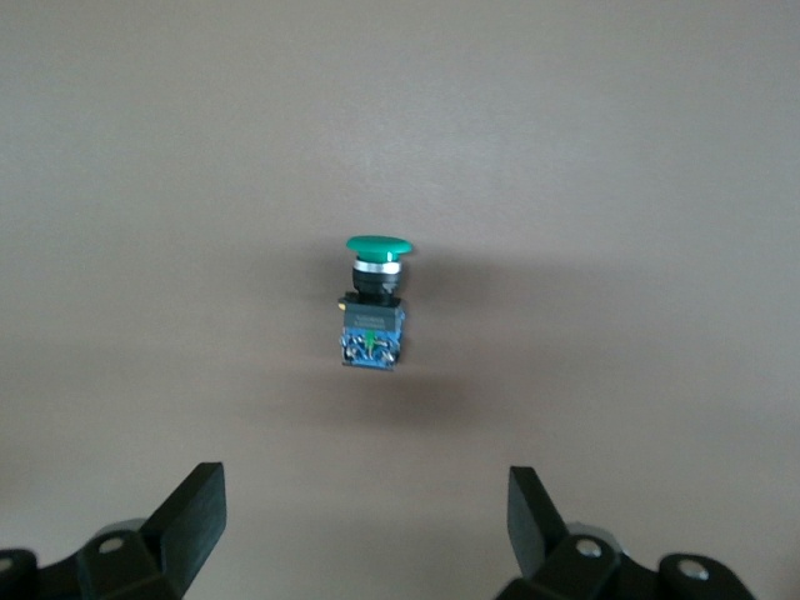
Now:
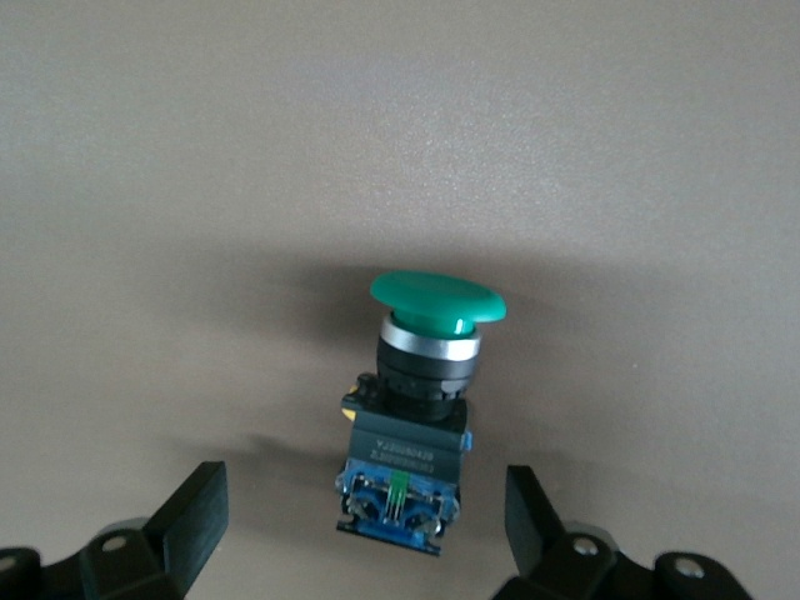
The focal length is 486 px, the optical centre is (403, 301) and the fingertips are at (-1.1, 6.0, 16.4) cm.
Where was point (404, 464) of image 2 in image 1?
[370, 326]
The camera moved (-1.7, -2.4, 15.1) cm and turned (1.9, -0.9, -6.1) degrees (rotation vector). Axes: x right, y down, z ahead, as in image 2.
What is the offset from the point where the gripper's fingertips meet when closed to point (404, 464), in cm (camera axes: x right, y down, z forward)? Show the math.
Same point in image 1: (370, 326)
Lens distortion: small
Without the rotation = (370, 326) rotated by (-1.9, 0.9, 6.1) degrees = (374, 339)
Disparity in y = 339 - 464 = -125 px
Pixels from centre = 339 - 301 = 38 px
Depth = (focal length · move down - pixels from centre · move ahead) / disparity = (486 · (-2.4) - 38 · 15.1) / (-125) = (-1166.4 - 573.8) / (-125) = -1740.2 / (-125) = 13.9 cm
Right of the camera = (x - centre x) · depth / focal length = (404 - 403) · 13.9 / 486 = 0.0 cm
Down from the camera = (y - centre y) · depth / focal length = (464 - 301) · 13.9 / 486 = 4.7 cm
From the fingertips = (right, down, depth) - fingertips = (0.0, 4.7, 13.9) - (-1.1, 6.0, 16.4) = (1.1, -1.3, -2.5) cm
Between the fingers? maybe
